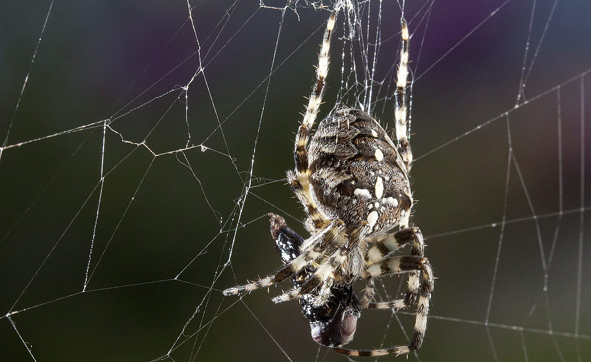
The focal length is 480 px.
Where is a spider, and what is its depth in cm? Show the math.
Location: (353, 213)
Edges: (337, 8), (353, 355)
Size in the image = √((353 − 337)² + (355 − 8)²) = 347 px
Real size ≈ 3.0 cm
Depth = focal length × real size / size in the image = 480 × 3.0 / 347 = 4.1 cm
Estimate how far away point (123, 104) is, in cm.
4.8
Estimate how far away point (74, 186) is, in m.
0.05
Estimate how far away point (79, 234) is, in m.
0.05
